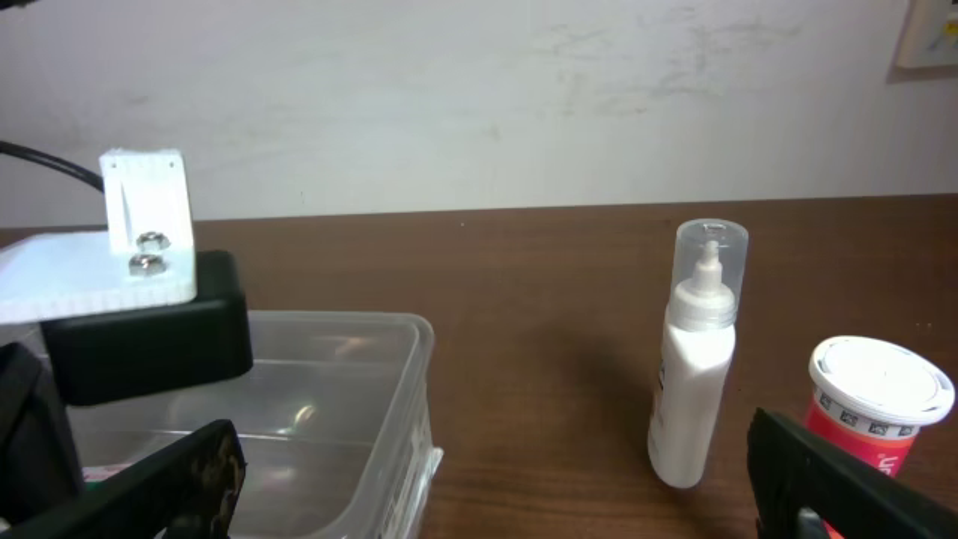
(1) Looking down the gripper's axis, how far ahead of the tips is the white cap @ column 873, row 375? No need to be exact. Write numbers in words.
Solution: Eight centimetres
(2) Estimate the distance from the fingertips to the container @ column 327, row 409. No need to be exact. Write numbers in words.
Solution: Twenty-five centimetres
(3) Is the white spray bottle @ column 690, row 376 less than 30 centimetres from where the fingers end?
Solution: Yes
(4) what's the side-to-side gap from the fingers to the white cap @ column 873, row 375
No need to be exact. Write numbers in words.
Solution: Fifteen centimetres to the right
